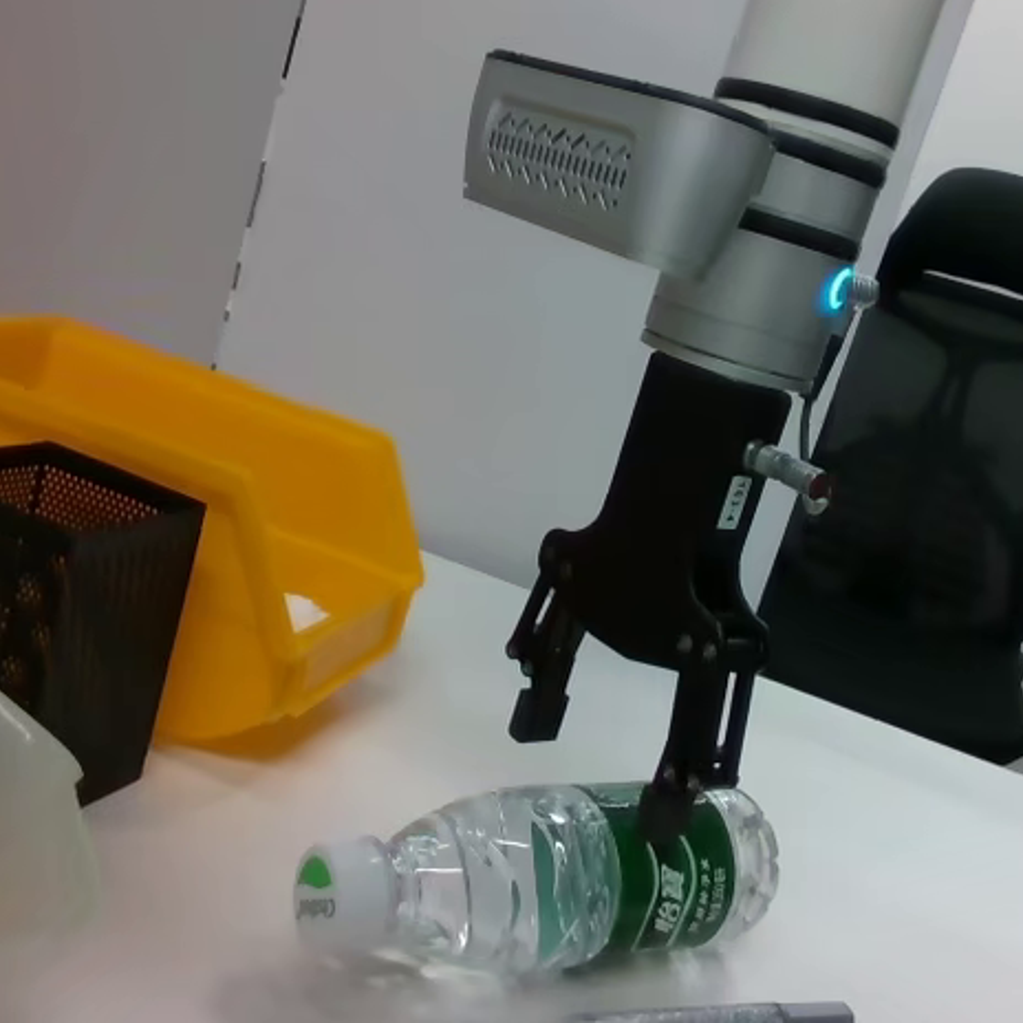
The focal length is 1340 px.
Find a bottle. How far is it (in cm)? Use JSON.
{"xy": [514, 880], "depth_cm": 41.9}
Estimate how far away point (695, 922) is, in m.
0.465
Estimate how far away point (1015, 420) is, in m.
2.256
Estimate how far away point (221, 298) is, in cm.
88.3
